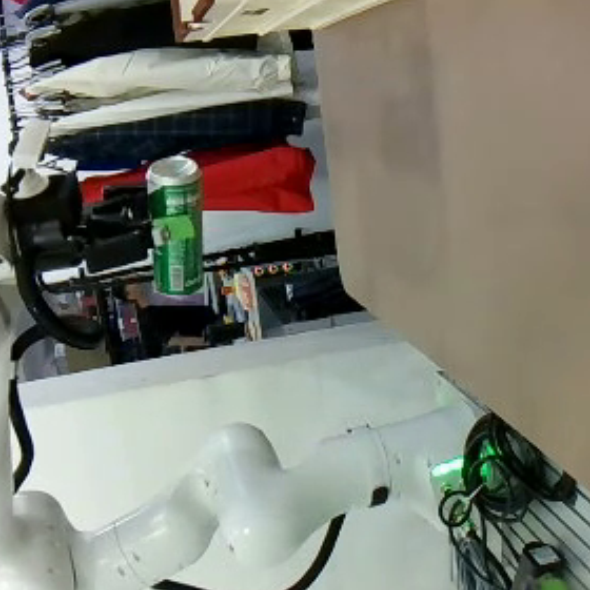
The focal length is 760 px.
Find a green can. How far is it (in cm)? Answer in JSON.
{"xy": [173, 178], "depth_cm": 68.0}
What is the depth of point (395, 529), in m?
2.481
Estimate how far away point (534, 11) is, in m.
0.489
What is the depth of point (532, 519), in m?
0.979
